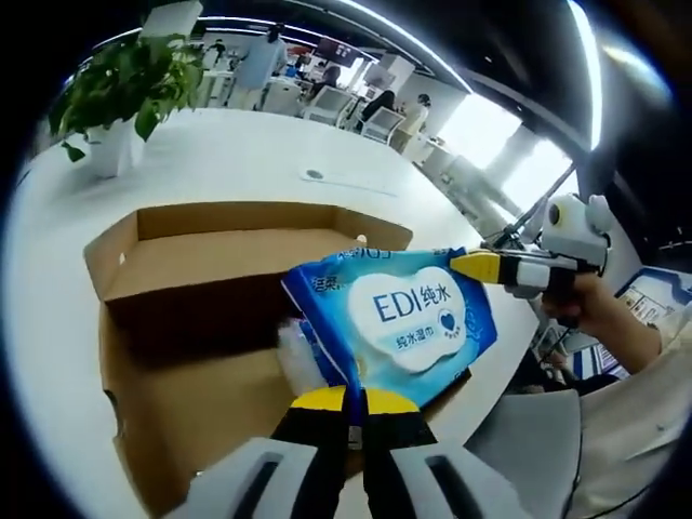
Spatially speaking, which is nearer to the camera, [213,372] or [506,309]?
[213,372]

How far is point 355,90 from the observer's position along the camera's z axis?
2551mm

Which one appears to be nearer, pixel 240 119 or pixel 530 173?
pixel 240 119

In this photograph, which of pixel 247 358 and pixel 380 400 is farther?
pixel 247 358

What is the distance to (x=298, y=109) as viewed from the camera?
2019 mm

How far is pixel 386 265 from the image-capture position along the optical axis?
0.157m

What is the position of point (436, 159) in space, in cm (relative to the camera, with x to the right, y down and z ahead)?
(157.9, -242.4, 385.3)

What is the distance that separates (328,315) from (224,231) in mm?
223

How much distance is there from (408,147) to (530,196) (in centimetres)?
240.5

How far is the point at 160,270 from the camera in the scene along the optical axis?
0.431 feet

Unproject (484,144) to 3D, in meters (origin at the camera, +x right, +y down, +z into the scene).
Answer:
(2.550, -2.732, 3.390)

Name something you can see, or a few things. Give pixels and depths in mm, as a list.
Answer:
- open brown cardboard shoe box (216,314): 162 mm
- soft blue plastic wet-wipe pack (395,324): 139 mm

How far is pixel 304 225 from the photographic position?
327mm

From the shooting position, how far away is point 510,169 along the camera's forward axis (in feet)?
10.427

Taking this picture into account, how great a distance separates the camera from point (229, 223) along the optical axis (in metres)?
0.256

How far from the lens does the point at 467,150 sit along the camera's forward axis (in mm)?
3643

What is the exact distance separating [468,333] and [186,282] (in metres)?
0.223

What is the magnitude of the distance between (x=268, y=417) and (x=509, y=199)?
173.49 inches
